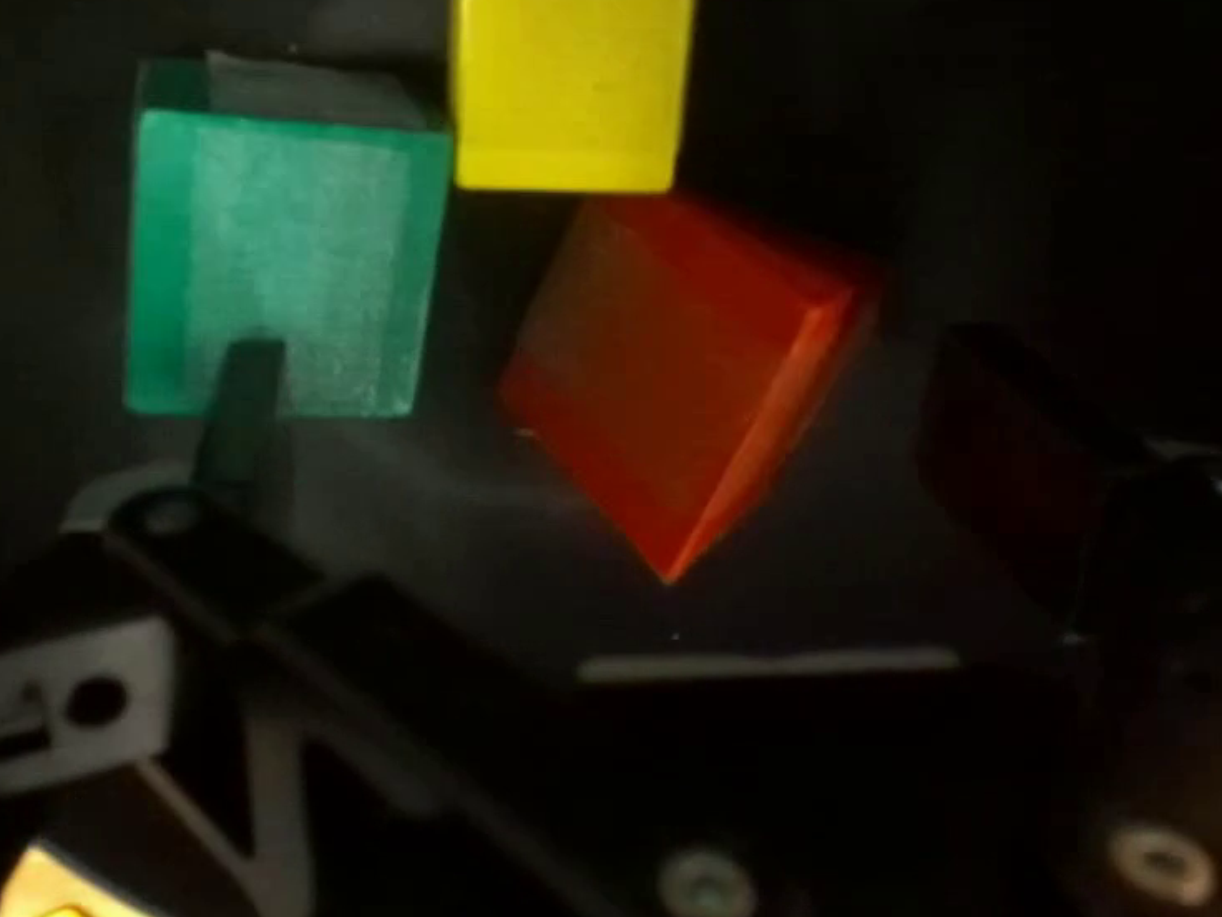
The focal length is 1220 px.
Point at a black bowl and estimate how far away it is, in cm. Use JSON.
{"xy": [1136, 12], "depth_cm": 14.7}
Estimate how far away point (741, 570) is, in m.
0.192
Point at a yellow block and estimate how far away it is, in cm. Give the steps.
Position in the image: (575, 39)
Edge pixels: (450, 28), (691, 38)
Span in the image = sqrt((691 - 450)**2 + (38 - 28)**2) = 241 px
Physical span ~ 2.8 cm
Distance = focal length * physical span / span in the image = 1220 * 2.8 / 241 = 14.2 cm
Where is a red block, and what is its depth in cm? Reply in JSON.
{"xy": [673, 377], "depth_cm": 15.9}
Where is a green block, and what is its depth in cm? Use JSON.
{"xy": [291, 226], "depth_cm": 14.7}
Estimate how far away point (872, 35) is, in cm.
16.5
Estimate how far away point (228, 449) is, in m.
0.127
